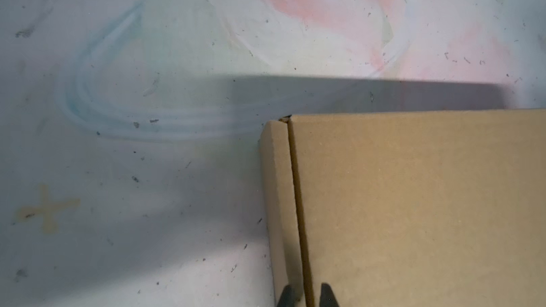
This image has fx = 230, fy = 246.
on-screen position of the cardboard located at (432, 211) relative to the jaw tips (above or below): above
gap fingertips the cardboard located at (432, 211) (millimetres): 94
